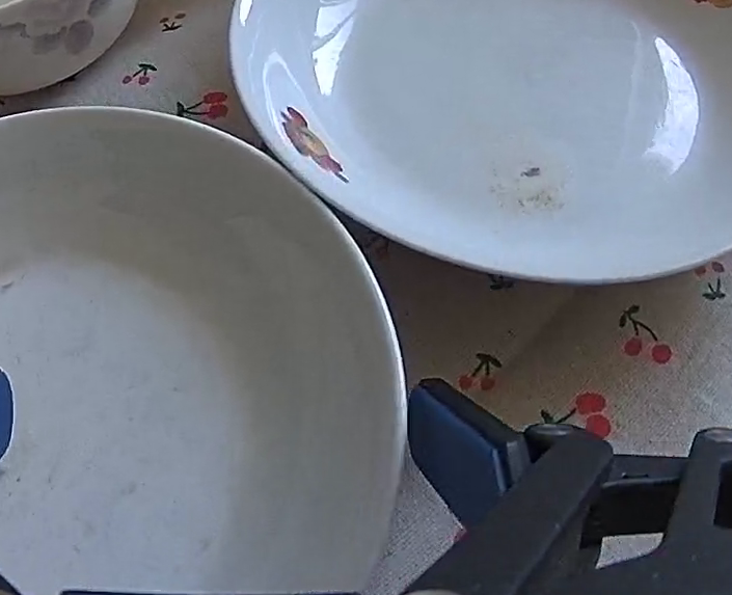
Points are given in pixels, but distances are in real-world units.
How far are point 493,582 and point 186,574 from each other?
0.318ft

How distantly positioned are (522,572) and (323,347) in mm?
89

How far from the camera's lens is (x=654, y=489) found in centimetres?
9.0

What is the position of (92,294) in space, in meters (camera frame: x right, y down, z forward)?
(-0.066, 0.000, 0.180)

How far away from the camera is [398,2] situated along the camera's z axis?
258mm

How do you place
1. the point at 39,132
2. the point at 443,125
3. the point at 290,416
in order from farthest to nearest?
1. the point at 443,125
2. the point at 39,132
3. the point at 290,416

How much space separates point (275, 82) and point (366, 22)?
54 mm

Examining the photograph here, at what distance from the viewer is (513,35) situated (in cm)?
25.4

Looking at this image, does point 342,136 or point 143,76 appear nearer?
point 342,136

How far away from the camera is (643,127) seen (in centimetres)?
23.0

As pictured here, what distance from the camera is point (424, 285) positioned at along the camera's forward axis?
20.7 cm

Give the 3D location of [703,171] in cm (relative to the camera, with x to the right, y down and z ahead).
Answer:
(10.2, -3.4, 21.4)

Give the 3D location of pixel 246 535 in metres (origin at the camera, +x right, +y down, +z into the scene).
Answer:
(-0.022, 0.047, 0.148)

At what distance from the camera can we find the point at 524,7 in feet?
0.861

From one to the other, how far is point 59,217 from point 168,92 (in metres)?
0.082

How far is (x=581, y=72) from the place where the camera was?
244 millimetres

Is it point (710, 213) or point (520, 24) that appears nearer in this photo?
point (710, 213)

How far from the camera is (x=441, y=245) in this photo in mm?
171

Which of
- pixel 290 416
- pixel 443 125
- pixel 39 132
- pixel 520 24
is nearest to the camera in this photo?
pixel 290 416

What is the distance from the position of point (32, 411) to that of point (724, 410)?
0.171 meters

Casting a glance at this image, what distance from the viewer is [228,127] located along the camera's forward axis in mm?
240

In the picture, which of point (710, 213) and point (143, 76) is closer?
point (710, 213)
